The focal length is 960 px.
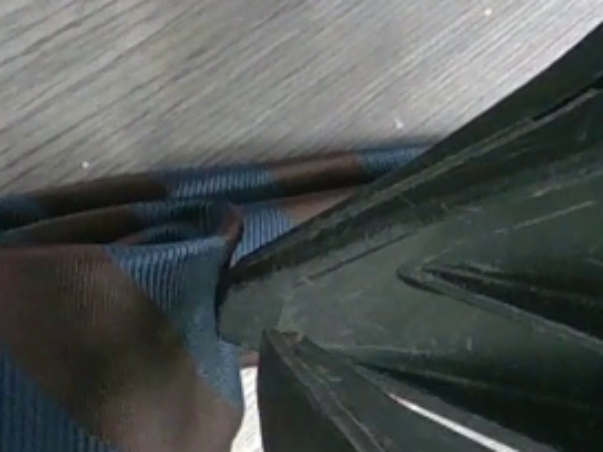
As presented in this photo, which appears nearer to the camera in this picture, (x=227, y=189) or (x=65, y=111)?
(x=65, y=111)

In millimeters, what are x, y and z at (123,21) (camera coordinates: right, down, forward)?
(-34, -39, 178)

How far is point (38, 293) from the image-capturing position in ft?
0.45

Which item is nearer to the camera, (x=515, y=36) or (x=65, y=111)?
(x=65, y=111)

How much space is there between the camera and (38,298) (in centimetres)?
13.7

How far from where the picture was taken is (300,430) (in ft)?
0.38

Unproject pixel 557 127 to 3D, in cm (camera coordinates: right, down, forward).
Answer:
(3.7, -1.5, 15.3)

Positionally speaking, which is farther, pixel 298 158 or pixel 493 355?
pixel 298 158

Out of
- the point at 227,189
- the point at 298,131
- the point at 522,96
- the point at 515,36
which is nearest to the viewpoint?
the point at 522,96

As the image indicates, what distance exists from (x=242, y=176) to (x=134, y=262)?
0.06 metres

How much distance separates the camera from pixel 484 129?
16.6 cm

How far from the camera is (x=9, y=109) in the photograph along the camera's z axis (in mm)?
163

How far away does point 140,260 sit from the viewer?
0.481 feet

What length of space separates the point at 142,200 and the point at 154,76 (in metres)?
0.03

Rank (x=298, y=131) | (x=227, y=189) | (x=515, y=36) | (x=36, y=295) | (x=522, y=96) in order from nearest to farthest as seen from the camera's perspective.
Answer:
(x=36, y=295) → (x=522, y=96) → (x=227, y=189) → (x=298, y=131) → (x=515, y=36)

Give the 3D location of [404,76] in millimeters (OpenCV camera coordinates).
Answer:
(24, -38, 251)

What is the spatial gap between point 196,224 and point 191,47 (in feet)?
0.14

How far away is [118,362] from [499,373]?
0.07 m

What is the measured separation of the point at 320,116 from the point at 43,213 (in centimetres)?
8.2

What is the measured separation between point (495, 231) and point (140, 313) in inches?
2.20

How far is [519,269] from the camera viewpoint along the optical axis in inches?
6.31

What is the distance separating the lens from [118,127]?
0.601ft

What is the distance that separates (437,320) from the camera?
0.17 metres
